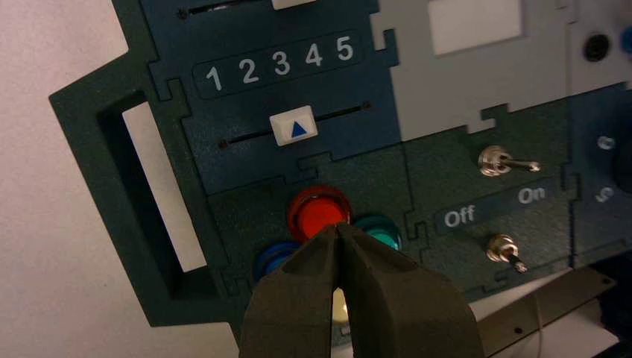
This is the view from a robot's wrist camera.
Operator: Say how far the red button at pixel [316, 214] is from the point at [497, 286].
Robot: 13.0 cm
Operator: Range to the red button at pixel [316, 214]?
Robot: 15.7 cm
Operator: Give me the range from the camera to the point at [77, 276].
Robot: 23.7 cm
Operator: How far into the scene is the point at [573, 174], counting from the camera?
Robot: 18.8 cm
Operator: Please give distance of the point at [452, 295] from the point at [240, 274].
Robot: 11.6 cm
Operator: For the point at [497, 286] and the point at [282, 299], whose distance to the camera is larger?
Robot: The point at [497, 286]
Operator: How far is the point at [441, 158] from me, looking through this camera?
Robot: 17.1 cm
Operator: Identify the one closer to the camera: the point at [452, 295] or the point at [240, 274].
Robot: The point at [452, 295]
